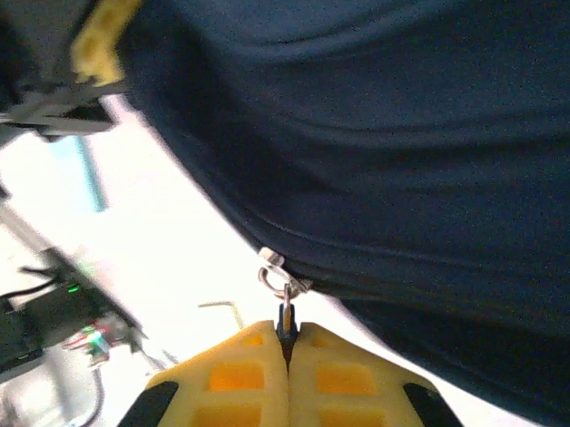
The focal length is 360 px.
The distance from the camera to pixel (121,47) is 0.13 m.
Taking depth into account, pixel (121,47) and pixel (110,207) are 0.25 m apart.
Checking pixel (110,207) against pixel (323,374), the farther from the camera turns out to be pixel (110,207).
Measured point to point, pixel (118,32) and pixel (316,348) are 0.12 m apart.
The scene depth at pixel (28,324) is 0.39 m.
As the crow flies, pixel (20,294) to pixel (28,324) is 0.06 m.
The camera sees pixel (118,32) at a depth of 0.12 m.
